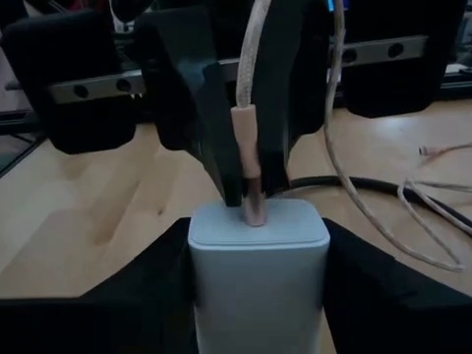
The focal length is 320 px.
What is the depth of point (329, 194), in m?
0.306
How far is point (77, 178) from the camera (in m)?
0.385
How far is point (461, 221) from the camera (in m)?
0.253
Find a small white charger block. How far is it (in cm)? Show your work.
Pixel: (258, 264)
Endpoints: (195, 276), (324, 276)
Apparent size = 324 - 195 = 129 px
Actual size: about 3.3 cm
Distance from the camera = focal length * actual size / apparent size = 320 * 3.3 / 129 = 8.2 cm
